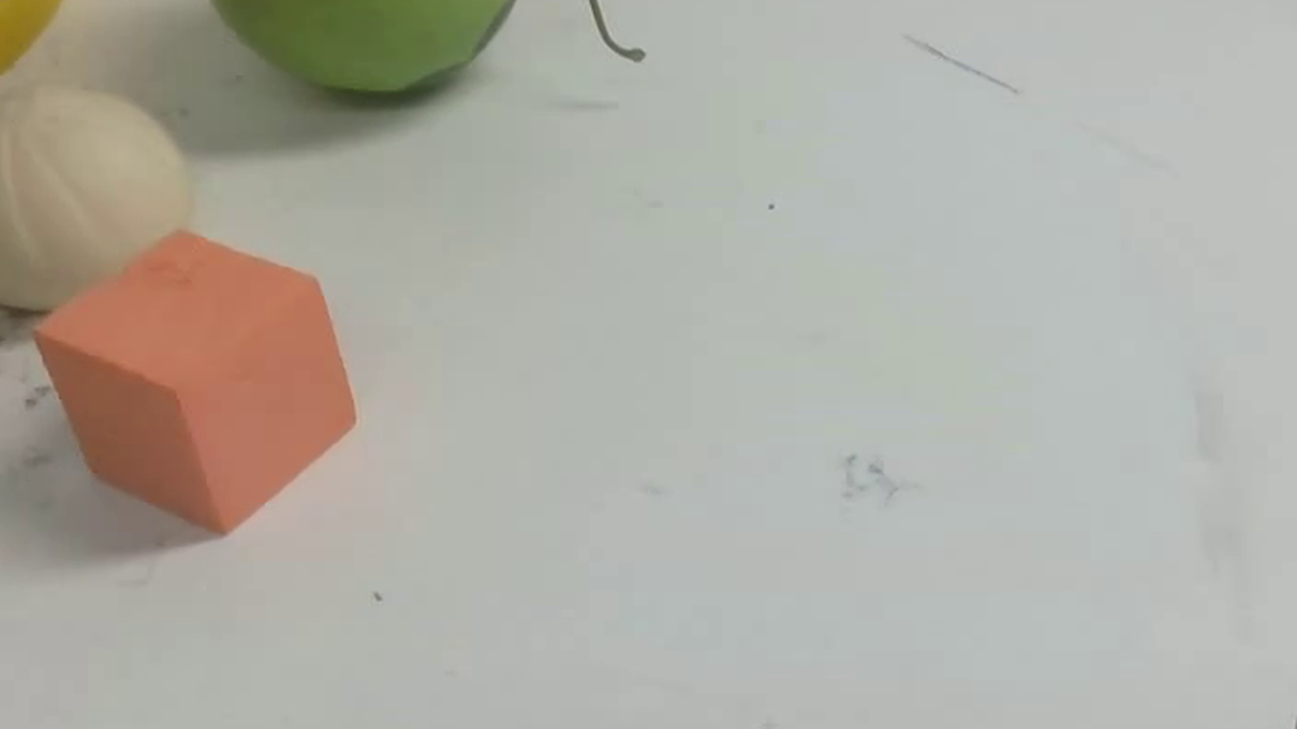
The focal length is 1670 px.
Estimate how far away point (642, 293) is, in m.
0.35
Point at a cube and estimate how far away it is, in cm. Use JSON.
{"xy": [194, 367], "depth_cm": 28.1}
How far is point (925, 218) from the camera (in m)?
0.36
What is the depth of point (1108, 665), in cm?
27.0
